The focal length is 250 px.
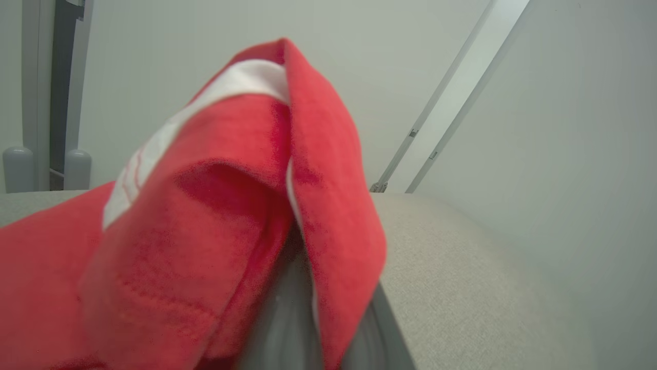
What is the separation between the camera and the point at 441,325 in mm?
266

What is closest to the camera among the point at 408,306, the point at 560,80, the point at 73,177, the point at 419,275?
the point at 408,306

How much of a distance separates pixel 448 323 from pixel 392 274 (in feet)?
0.257

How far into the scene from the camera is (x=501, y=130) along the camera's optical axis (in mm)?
780

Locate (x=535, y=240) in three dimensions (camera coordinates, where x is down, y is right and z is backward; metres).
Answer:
(0.158, 0.580, -0.674)

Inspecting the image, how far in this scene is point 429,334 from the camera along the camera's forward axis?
246 mm

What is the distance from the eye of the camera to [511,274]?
1.542ft

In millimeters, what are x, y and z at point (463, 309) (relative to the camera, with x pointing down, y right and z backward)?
(157, 171, -306)

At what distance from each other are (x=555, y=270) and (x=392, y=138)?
68.2 centimetres

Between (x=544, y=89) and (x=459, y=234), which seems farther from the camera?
(x=544, y=89)

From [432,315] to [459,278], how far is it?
0.124m

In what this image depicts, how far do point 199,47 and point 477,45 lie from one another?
0.914 m

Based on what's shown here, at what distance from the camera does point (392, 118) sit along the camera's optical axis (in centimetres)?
98.2

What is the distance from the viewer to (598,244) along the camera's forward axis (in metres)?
0.573

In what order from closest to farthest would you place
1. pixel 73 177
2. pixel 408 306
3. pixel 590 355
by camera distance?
pixel 408 306 < pixel 590 355 < pixel 73 177

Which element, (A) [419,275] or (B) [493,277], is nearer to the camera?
(A) [419,275]

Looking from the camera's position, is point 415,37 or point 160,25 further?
point 415,37

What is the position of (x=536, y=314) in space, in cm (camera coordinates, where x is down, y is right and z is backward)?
(21.0, 33.8, -38.3)

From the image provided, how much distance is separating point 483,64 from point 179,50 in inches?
36.71

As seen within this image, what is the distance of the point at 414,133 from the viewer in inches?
41.64

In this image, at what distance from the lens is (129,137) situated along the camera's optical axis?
490 mm

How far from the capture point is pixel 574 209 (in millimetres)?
614

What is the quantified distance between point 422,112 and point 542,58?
42.7cm
